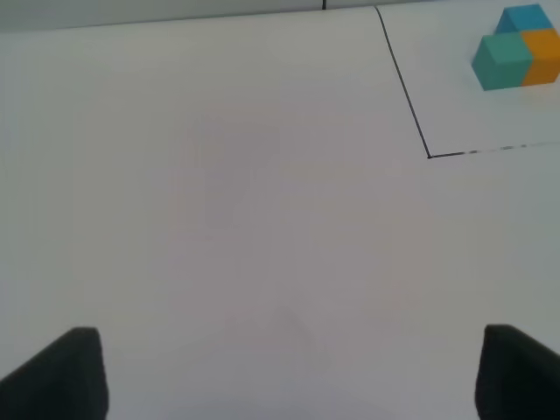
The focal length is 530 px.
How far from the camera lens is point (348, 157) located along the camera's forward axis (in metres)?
0.492

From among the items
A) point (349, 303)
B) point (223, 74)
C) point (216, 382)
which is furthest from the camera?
point (223, 74)

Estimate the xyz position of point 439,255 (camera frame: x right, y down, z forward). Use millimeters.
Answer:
(128, 34, 439)

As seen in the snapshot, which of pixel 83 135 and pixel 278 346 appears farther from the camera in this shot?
pixel 83 135

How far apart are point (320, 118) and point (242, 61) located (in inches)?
4.37

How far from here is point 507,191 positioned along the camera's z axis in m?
0.472

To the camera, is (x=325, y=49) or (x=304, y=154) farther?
(x=325, y=49)

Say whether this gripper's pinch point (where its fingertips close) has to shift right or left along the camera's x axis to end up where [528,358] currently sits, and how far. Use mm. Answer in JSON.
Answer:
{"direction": "right", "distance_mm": 45}

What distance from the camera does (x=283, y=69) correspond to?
1.808 ft

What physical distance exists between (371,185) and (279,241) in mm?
100

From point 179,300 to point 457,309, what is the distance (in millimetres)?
217

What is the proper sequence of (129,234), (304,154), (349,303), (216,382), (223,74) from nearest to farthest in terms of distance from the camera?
(216,382) → (349,303) → (129,234) → (304,154) → (223,74)

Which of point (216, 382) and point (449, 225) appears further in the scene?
point (449, 225)

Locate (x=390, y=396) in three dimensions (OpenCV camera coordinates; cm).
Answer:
(7.5, 13.0, 38.0)

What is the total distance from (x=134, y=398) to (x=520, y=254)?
0.321 metres

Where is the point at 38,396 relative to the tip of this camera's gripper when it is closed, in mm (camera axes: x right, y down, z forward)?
(-48, 3, -26)

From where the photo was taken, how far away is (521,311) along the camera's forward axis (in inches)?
16.29

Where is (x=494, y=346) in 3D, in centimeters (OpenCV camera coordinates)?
(4.4, 2.8, 11.3)

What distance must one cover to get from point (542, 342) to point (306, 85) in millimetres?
316

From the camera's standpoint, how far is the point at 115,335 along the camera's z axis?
1.330ft

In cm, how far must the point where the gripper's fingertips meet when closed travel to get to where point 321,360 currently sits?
28.2

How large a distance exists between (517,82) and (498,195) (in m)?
0.136

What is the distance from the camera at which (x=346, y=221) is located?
1.498ft

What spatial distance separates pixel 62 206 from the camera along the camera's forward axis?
46.6cm

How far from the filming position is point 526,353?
109 mm

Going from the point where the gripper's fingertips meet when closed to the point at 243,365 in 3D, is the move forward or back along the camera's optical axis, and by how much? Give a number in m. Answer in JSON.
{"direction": "forward", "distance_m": 0.268}

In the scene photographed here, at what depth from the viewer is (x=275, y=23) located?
587 mm
